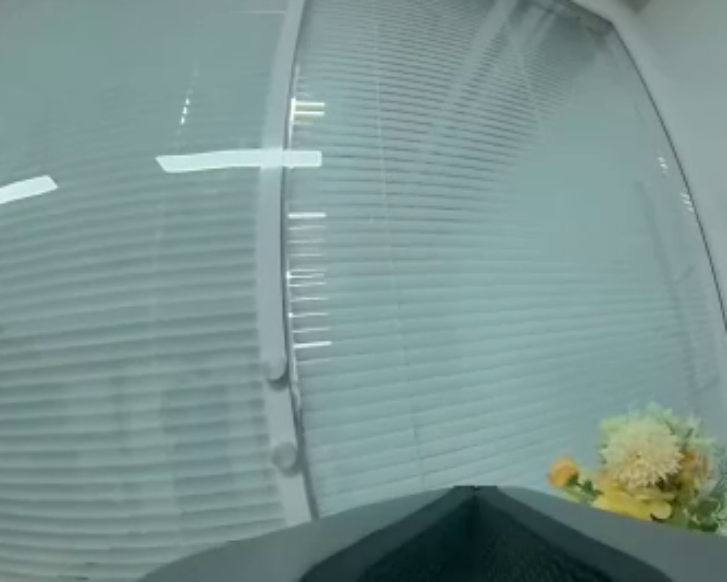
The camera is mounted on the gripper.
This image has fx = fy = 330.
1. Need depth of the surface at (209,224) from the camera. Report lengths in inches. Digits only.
16.7
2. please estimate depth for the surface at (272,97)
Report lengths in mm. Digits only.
486
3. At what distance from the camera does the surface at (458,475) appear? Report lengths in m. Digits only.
0.377
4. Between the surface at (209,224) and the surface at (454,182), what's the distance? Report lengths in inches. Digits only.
13.7
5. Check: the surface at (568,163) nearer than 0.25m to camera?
No
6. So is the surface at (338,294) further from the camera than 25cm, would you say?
Yes
